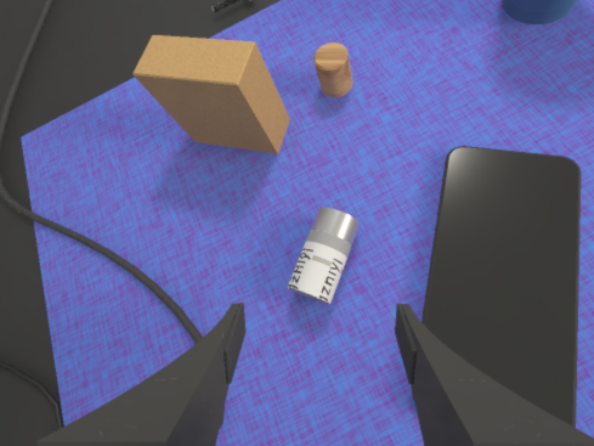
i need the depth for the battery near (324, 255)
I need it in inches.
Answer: 8.3 inches.
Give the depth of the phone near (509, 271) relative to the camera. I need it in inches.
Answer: 7.9 inches.
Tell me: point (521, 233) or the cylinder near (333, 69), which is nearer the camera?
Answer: Point (521, 233).
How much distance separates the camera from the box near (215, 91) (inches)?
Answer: 8.5 inches.
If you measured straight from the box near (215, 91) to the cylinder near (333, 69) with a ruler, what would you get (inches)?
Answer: 3.2 inches.
